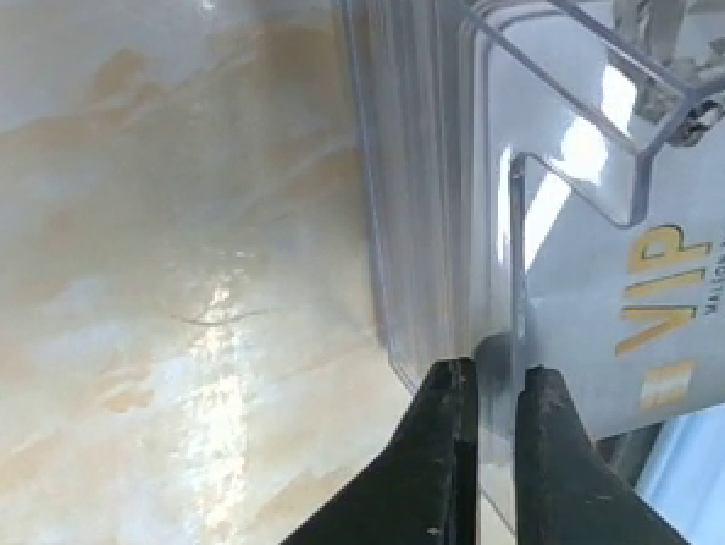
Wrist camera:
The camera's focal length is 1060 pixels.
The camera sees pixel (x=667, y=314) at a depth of 14.6 centimeters.
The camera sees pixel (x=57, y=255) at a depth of 14.3 centimeters.
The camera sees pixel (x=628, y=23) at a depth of 10.8 centimeters.
